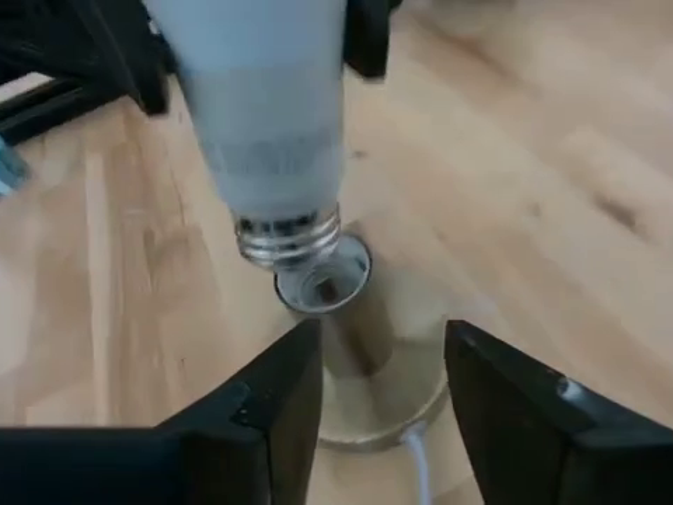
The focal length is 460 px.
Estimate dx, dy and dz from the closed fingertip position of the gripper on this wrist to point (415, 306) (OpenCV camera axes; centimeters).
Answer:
(3.1, 1.1, 14.0)

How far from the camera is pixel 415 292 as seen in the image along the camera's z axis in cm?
25.5

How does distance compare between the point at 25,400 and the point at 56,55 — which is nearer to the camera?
the point at 56,55

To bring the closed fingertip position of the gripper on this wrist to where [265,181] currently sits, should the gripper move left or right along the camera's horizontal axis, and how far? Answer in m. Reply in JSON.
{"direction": "left", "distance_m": 0.026}

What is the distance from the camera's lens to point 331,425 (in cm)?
21.4

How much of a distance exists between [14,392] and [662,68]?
486 millimetres

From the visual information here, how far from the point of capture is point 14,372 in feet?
0.96

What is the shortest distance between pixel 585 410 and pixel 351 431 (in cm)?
16.1

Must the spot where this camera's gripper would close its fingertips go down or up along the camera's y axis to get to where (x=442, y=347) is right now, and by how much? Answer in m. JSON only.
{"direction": "down", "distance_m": 0.029}

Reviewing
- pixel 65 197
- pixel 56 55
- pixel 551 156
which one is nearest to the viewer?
pixel 56 55

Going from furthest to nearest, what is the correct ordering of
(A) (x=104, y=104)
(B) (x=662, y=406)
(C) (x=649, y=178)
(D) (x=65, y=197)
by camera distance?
(A) (x=104, y=104) → (D) (x=65, y=197) → (C) (x=649, y=178) → (B) (x=662, y=406)

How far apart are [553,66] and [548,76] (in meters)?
0.01

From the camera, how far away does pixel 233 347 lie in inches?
10.33

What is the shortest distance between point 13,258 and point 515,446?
417 millimetres

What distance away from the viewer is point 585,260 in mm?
240

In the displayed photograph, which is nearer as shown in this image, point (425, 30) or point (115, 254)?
point (115, 254)

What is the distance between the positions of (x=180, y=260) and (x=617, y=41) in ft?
1.22

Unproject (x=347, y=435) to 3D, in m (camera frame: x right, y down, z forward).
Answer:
(0.005, 0.083, 0.205)

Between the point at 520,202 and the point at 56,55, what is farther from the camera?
the point at 520,202

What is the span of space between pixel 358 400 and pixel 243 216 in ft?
0.47

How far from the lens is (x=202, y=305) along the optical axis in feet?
0.94

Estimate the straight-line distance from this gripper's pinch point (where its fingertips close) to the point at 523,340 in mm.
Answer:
140

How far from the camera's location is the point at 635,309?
0.22 metres

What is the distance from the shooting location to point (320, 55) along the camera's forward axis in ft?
0.25

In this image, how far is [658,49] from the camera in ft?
1.09

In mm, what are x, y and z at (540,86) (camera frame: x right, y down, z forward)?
(153, -125, 338)

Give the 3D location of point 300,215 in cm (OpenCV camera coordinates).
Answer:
(-0.7, -0.8, 9.6)
